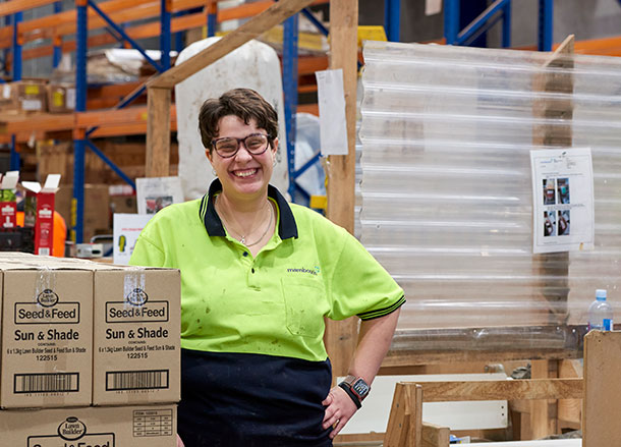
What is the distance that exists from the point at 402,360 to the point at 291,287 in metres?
1.48

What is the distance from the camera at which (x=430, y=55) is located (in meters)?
3.76

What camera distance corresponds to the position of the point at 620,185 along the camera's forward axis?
158 inches

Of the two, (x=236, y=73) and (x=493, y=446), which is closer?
(x=493, y=446)

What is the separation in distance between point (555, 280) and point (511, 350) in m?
0.39

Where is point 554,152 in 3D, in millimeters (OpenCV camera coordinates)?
(1077, -315, 3922)

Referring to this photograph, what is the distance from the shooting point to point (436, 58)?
148 inches

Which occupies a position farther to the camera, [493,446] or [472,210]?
[472,210]

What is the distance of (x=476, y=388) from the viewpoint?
2865mm

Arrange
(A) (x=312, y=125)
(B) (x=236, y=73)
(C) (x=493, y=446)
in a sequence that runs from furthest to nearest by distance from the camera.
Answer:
(A) (x=312, y=125) > (B) (x=236, y=73) > (C) (x=493, y=446)

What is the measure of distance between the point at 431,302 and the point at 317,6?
21.9 ft

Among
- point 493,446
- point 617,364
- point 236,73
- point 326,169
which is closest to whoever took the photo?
point 617,364

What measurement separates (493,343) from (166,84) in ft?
6.77

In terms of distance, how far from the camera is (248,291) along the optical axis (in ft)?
7.45

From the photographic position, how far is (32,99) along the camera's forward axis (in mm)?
9109

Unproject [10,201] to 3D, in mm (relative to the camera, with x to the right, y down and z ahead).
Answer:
(-1548, -116, 4582)

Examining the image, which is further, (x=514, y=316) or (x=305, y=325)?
(x=514, y=316)

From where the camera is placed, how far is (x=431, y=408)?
3.94m

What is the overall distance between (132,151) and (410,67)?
614 cm

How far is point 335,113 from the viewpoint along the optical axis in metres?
3.49

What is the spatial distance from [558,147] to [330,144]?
1.13 m

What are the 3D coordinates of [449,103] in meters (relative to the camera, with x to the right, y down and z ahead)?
(0.60, -0.51, 3.80)

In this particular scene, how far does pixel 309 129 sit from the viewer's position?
7.42 m
